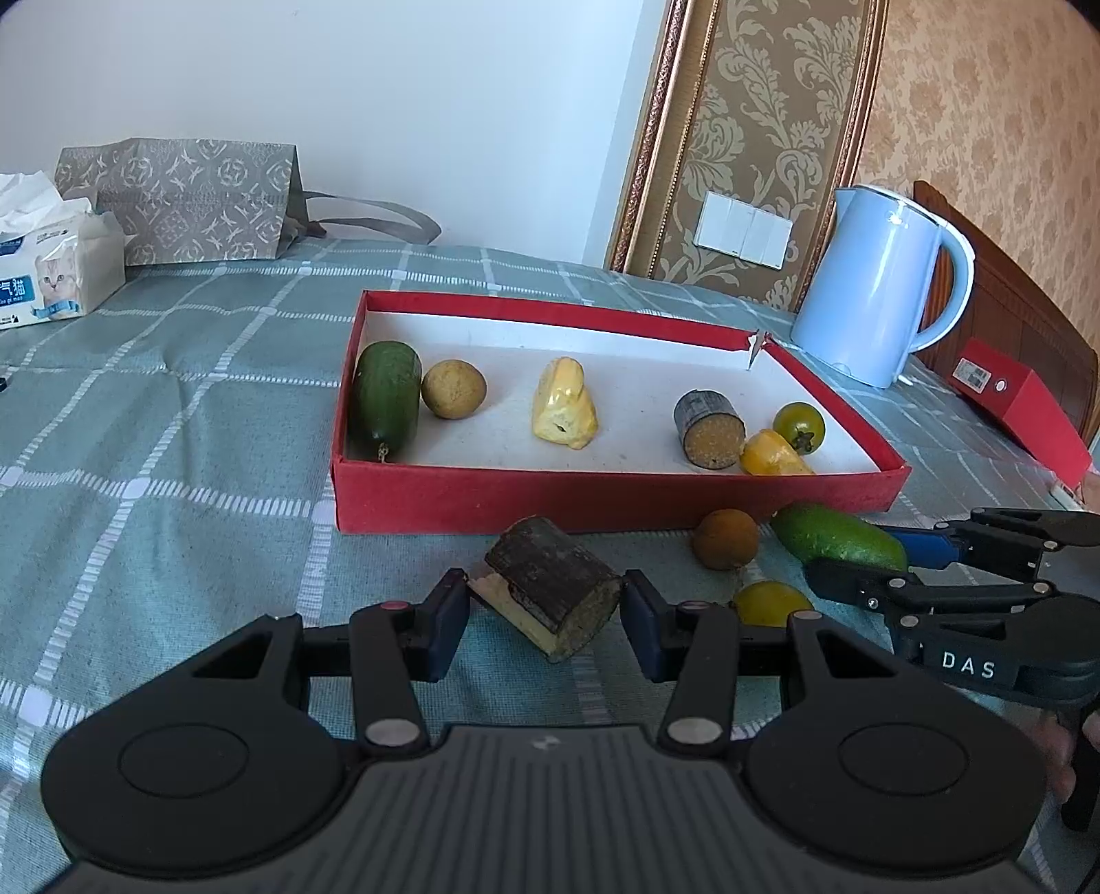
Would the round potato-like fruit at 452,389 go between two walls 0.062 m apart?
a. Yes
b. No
a
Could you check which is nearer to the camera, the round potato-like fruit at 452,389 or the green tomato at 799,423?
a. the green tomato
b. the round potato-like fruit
b
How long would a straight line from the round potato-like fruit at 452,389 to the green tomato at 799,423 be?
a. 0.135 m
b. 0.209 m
b
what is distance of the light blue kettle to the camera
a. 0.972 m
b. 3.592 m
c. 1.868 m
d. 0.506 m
d
